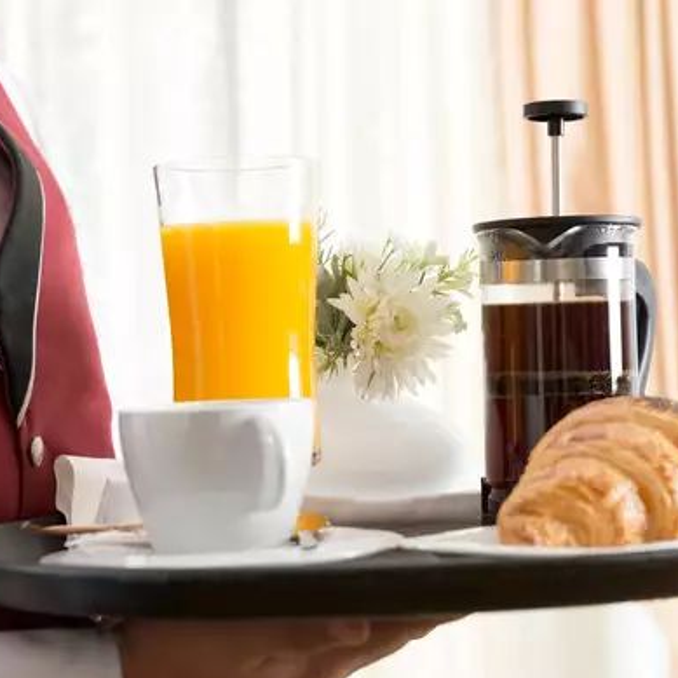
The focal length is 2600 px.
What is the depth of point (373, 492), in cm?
145.4
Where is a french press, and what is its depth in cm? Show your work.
Pixel: (556, 318)
Opposite edges: (494, 520), (584, 105)
Apparent size = √((584 − 494)² + (520 − 105)²) = 425 px
Actual size ≈ 23.8 cm
Depth = focal length × actual size ÷ apparent size = 2600 × 23.8 ÷ 425 = 145.6 cm
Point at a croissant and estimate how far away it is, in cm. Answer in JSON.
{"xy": [628, 478], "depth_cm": 125.9}
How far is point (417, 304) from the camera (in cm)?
149.2
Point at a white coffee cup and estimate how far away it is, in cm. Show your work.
Pixel: (218, 471)
Opposite edges: (129, 481), (309, 461)
Apparent size = √((309 − 129)² + (481 − 461)²) = 181 px
Actual size ≈ 8.8 cm
Depth = focal length × actual size ÷ apparent size = 2600 × 8.8 ÷ 181 = 126.4 cm
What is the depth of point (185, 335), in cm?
151.7
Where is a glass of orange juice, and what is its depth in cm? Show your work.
Pixel: (239, 276)
Opposite edges: (234, 159), (246, 398)
Apparent size = √((246 − 234)² + (398 − 159)²) = 239 px
Actual size ≈ 13.9 cm
Depth = focal length × actual size ÷ apparent size = 2600 × 13.9 ÷ 239 = 151.2 cm
